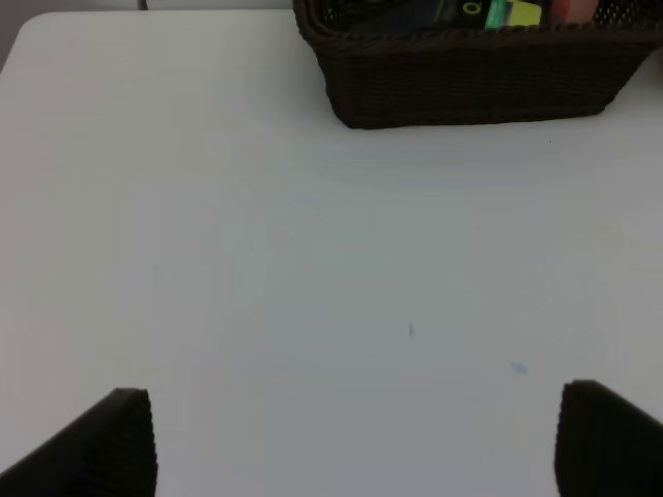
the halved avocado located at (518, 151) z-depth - No halved avocado visible.
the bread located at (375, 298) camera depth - No bread visible.
